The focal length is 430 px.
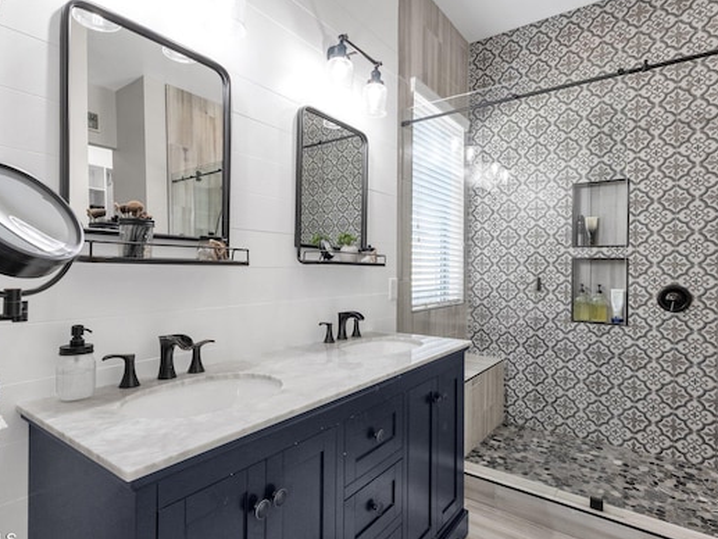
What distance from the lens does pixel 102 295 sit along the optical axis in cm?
114

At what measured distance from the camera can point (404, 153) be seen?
2.49 metres

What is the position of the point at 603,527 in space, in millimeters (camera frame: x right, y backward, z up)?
(1065, -1877, -1121)

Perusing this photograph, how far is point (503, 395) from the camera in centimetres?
281

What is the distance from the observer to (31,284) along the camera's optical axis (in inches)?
40.1

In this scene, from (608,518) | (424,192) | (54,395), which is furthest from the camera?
(424,192)

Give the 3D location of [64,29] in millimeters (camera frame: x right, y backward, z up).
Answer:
(-715, -1056, 582)

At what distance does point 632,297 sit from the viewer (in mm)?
2505

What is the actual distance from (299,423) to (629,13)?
321cm

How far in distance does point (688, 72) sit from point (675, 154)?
468mm

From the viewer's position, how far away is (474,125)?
2779 millimetres

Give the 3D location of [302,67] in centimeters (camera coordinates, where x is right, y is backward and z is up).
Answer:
(-23, -177, 83)

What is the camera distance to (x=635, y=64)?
2698mm

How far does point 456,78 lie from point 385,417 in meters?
2.63

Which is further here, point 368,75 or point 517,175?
point 517,175

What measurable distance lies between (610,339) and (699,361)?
0.45 m

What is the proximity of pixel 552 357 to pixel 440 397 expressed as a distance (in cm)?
132

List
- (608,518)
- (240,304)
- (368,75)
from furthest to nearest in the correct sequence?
1. (368,75)
2. (608,518)
3. (240,304)

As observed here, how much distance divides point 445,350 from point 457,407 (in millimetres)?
306

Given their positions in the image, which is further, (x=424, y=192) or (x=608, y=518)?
(x=424, y=192)

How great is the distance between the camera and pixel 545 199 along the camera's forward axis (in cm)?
261

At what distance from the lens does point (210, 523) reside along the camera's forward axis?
32.1 inches

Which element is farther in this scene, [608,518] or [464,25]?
[464,25]
